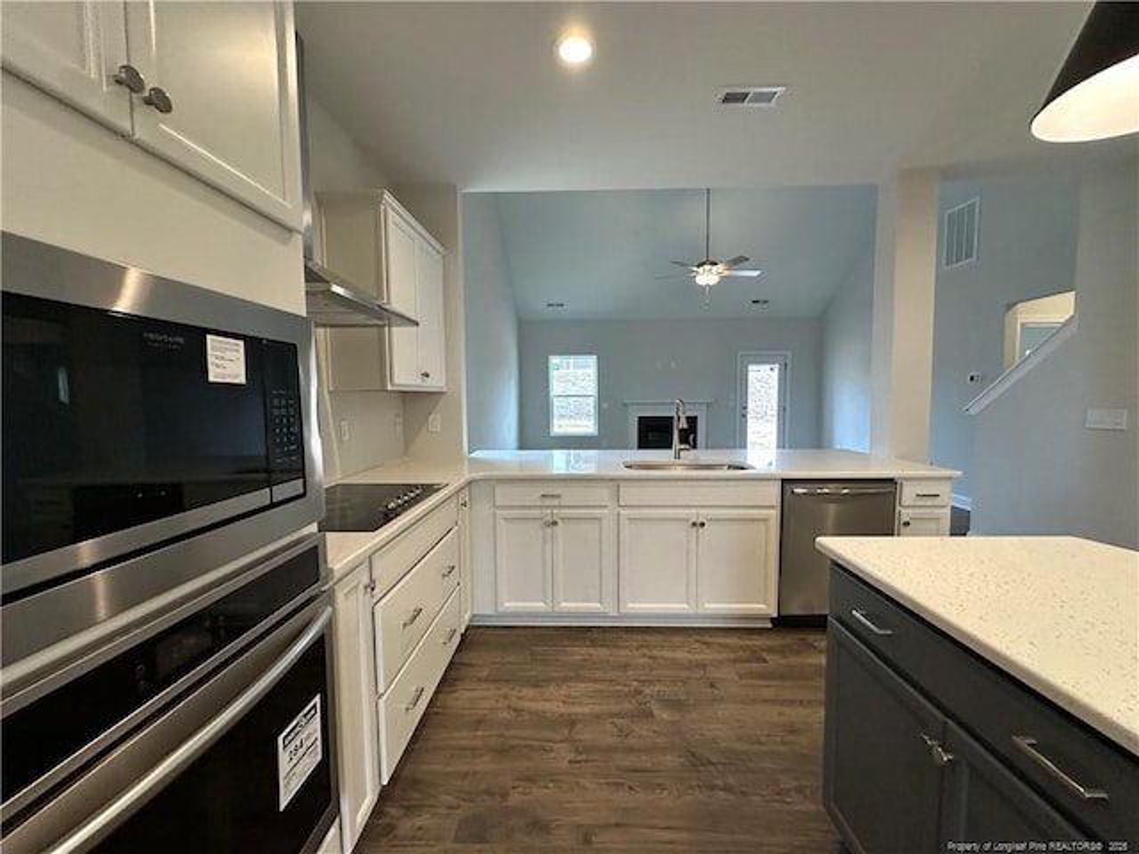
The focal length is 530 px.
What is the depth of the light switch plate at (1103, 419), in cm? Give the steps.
Edge pixels: (1085, 419), (1127, 420)
True size ≈ 27.5 cm
Size in pixels = √((1127 - 1085)² + (420 - 419)²) = 42 px
Depth = focal length · true size / size in pixels = 530 · 27.5 / 42 = 347.0 cm
